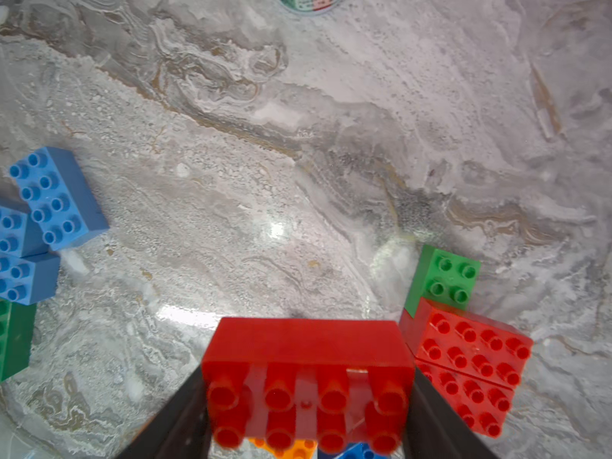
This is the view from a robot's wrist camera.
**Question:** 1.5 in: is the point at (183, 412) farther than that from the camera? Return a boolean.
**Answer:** True

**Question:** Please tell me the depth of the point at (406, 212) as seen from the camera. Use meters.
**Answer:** It's about 0.191 m away.

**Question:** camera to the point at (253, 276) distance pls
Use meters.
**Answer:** It's roughly 0.200 m from the lens.

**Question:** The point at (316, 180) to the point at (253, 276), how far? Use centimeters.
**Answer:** 8.4 cm

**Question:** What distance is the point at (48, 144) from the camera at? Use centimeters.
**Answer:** 19.6 cm, roughly.

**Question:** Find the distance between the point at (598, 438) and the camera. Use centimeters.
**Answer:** I'd say 20.2 cm.

